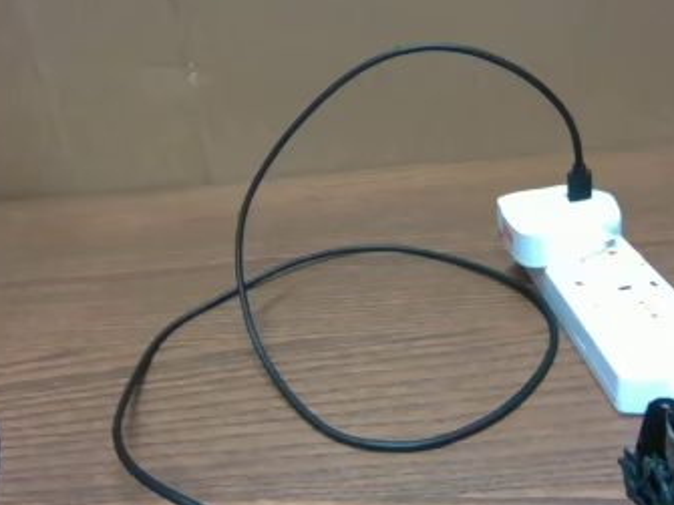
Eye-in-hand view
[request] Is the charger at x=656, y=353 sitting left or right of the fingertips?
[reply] right
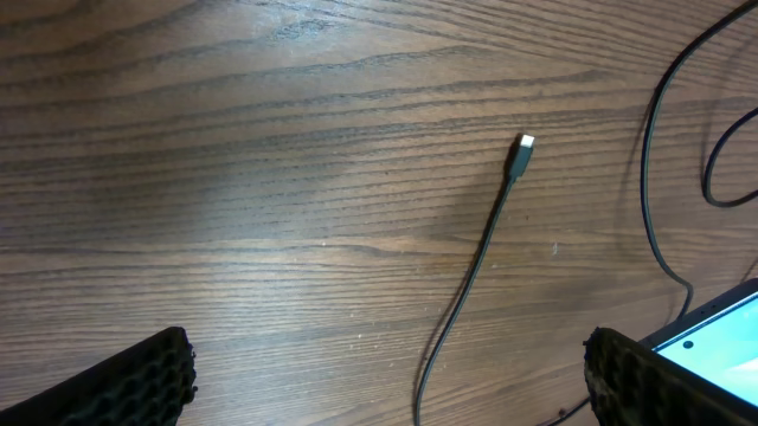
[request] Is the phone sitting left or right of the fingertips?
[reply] right
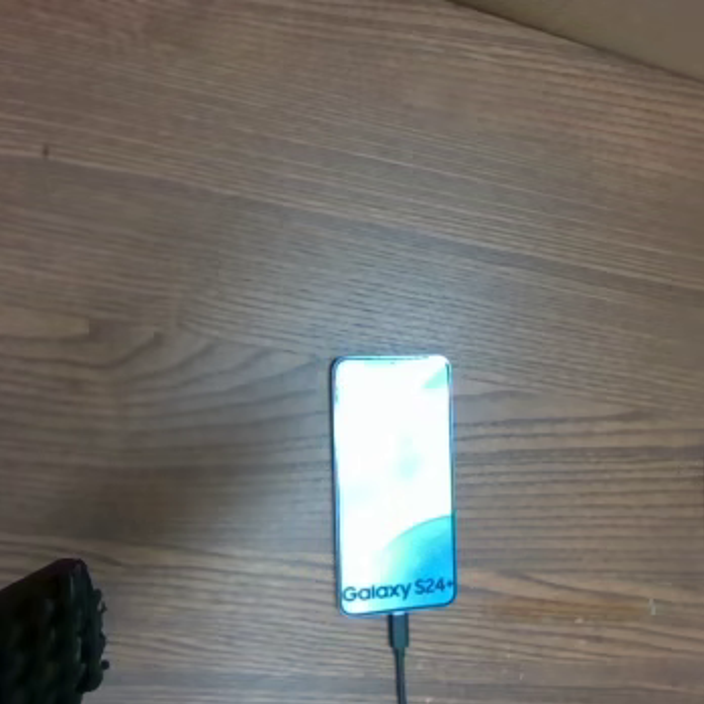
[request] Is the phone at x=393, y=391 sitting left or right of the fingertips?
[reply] left
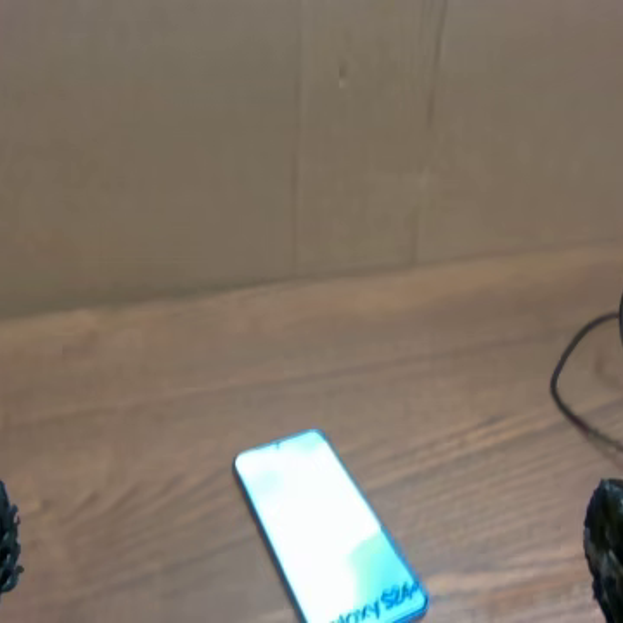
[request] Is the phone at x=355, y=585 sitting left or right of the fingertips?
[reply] right
